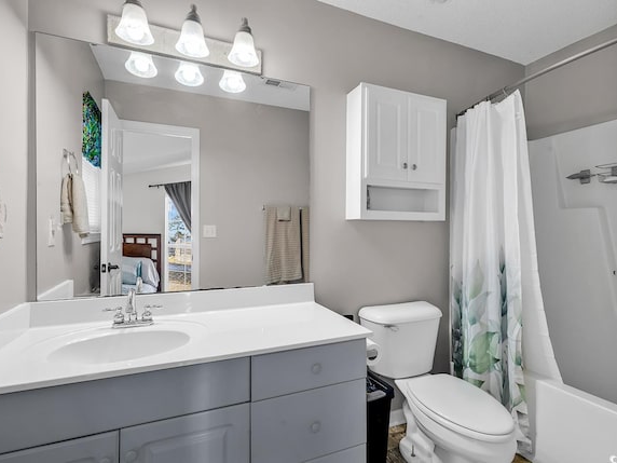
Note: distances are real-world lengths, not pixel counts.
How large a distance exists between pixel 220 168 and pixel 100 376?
3.31ft

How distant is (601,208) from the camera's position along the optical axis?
6.45ft

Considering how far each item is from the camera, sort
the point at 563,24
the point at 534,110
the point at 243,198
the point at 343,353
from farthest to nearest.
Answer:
the point at 534,110
the point at 563,24
the point at 243,198
the point at 343,353

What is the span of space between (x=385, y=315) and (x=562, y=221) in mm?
1381

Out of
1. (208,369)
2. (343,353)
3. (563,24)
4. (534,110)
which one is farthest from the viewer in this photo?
(534,110)

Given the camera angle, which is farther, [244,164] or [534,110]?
[534,110]

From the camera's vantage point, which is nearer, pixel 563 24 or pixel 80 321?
pixel 80 321

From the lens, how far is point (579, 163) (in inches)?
81.4

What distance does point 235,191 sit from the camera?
1606mm

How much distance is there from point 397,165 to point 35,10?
5.71 ft

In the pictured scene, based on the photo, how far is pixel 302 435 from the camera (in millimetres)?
1172

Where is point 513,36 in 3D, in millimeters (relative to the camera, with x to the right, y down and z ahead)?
(1305, -1244, 2105)

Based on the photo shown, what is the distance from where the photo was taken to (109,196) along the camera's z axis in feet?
4.63

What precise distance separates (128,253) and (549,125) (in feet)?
9.14

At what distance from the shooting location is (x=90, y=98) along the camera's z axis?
1.36 meters

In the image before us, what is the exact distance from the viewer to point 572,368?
2.08 m

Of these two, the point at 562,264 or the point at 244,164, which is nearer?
the point at 244,164

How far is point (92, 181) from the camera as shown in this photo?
1.39m

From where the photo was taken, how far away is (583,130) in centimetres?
205

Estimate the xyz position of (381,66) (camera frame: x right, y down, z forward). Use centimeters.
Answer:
(43, -98, 194)

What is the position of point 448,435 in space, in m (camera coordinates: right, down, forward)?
(0.58, 0.85, 1.37)

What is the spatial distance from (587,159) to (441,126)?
959 millimetres

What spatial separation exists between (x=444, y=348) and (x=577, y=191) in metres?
1.29
